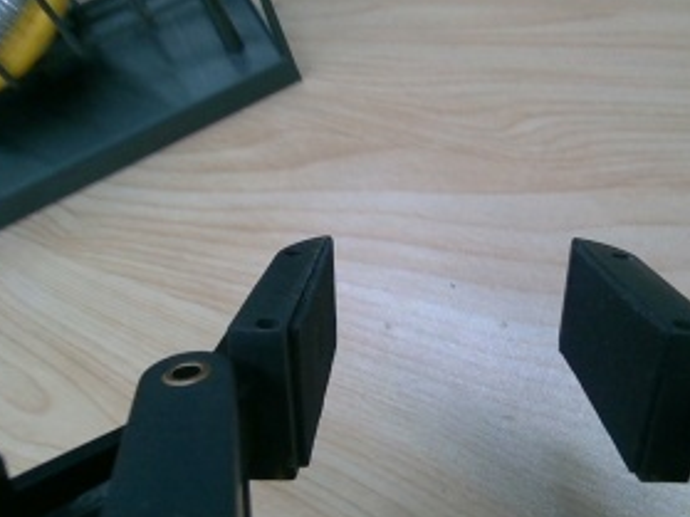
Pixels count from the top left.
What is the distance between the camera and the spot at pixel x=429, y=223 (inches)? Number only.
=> 6.9
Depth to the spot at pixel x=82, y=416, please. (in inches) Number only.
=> 6.8
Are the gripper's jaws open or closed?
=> Open
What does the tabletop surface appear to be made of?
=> Light wood or wood-look laminate
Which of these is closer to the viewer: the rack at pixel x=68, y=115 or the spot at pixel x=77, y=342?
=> spot at pixel x=77, y=342
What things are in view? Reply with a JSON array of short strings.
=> ["black gripper jaws", "light wood-grain surface", "dark rack or tray with bars", "yellow object"]
